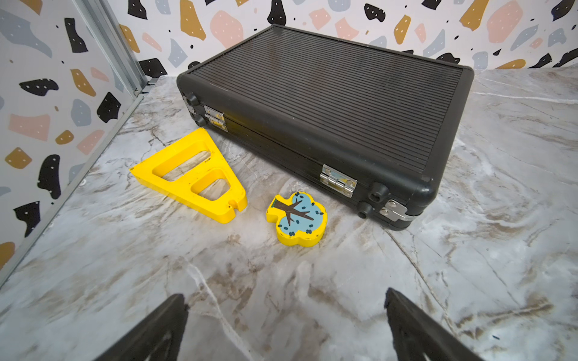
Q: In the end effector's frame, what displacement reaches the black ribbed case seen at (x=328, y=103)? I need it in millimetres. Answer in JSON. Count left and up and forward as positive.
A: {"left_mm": -45, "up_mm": 66, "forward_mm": 163}
